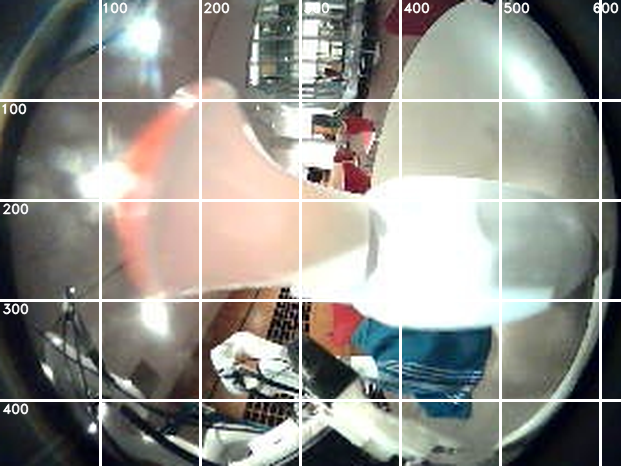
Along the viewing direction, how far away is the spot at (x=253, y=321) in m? 3.21 metres.
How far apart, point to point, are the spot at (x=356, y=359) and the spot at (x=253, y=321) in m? 3.34 metres.
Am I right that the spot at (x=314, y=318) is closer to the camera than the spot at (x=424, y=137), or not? Nope.
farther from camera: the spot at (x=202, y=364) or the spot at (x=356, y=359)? The spot at (x=202, y=364).
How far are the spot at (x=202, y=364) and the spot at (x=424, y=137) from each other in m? 3.77 metres.
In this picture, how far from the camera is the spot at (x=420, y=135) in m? 0.32 metres.
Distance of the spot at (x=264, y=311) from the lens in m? 3.53 metres.
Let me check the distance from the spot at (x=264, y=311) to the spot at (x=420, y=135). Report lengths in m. 4.01 metres.
